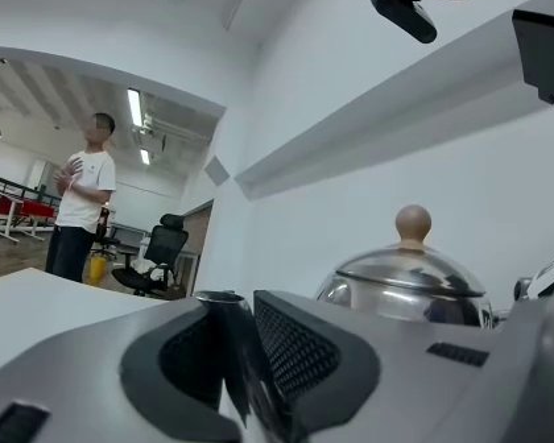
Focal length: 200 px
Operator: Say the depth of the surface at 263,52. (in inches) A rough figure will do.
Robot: approx. 61 in
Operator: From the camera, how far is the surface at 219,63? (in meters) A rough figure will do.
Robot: approx. 1.44 m
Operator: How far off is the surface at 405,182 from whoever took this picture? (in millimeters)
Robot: approx. 535 mm
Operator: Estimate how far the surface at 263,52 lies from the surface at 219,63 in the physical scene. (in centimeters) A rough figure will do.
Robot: approx. 47 cm
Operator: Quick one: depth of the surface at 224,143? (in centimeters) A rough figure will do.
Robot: approx. 145 cm
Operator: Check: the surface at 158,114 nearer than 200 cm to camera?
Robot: no
